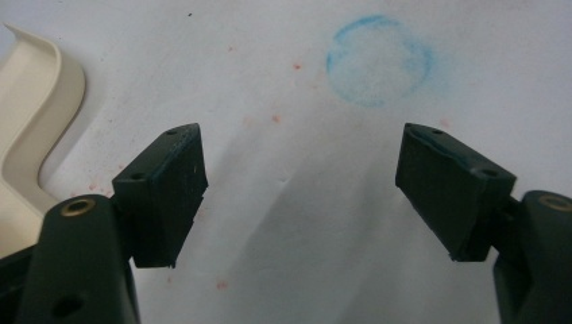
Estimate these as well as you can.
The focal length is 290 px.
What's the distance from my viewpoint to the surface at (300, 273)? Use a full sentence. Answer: In camera coordinates, the surface at (300, 273) has a depth of 112 mm.
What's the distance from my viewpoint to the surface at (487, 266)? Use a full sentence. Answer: In camera coordinates, the surface at (487, 266) has a depth of 97 mm.
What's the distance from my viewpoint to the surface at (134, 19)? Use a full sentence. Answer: In camera coordinates, the surface at (134, 19) has a depth of 191 mm.
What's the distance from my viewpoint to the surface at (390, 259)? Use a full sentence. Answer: In camera coordinates, the surface at (390, 259) has a depth of 105 mm.
